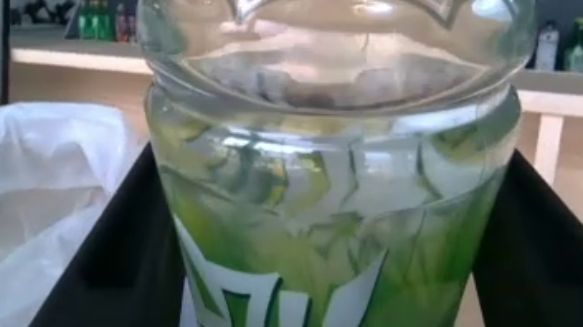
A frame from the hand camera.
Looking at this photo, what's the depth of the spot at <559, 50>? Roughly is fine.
176 centimetres
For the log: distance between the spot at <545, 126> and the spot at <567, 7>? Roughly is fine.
153 centimetres
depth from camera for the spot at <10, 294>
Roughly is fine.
41 centimetres
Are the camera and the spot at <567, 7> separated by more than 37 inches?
yes
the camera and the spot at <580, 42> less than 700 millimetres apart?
no
